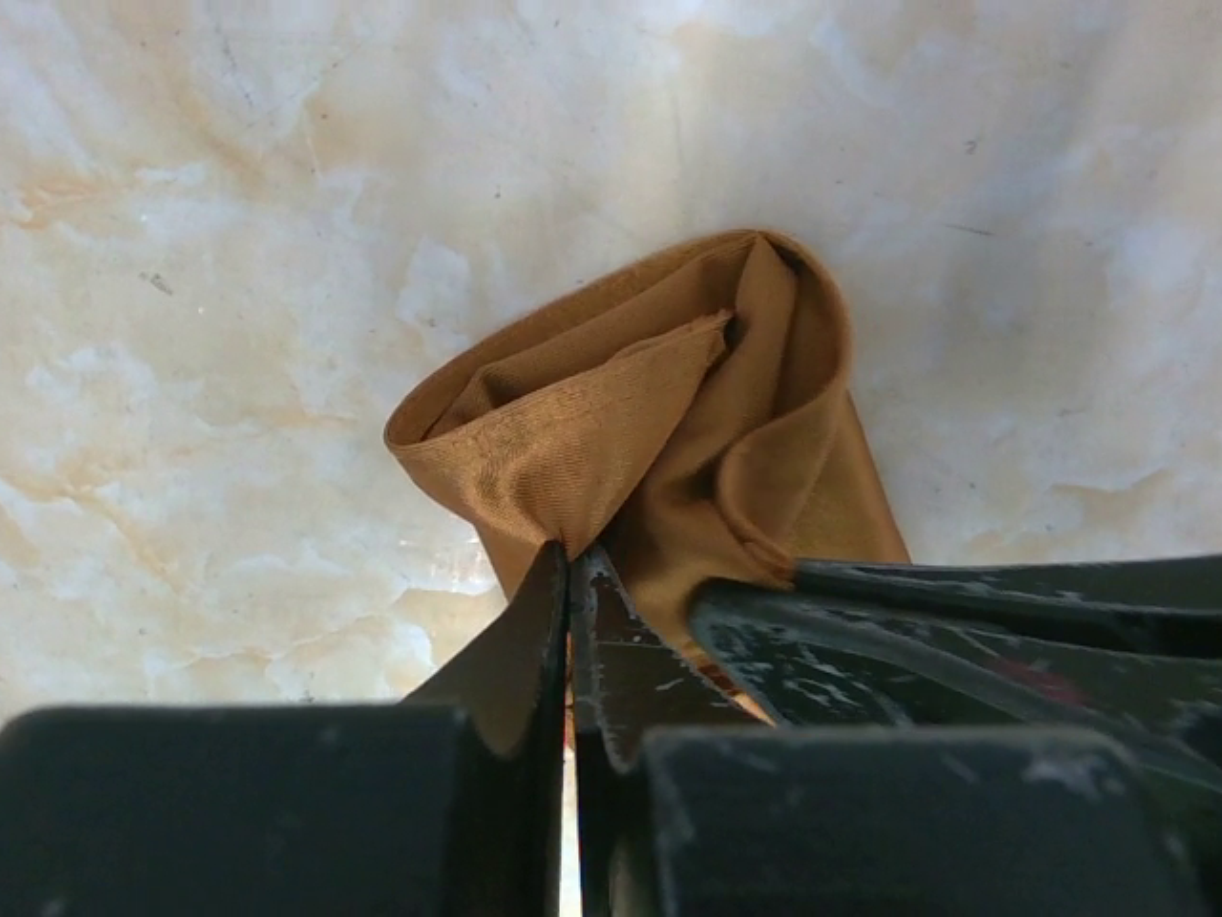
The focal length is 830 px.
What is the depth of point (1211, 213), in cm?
16.7
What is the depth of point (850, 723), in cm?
12.9
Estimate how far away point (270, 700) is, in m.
0.20
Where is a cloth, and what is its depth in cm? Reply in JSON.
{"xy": [640, 425], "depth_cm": 13.9}
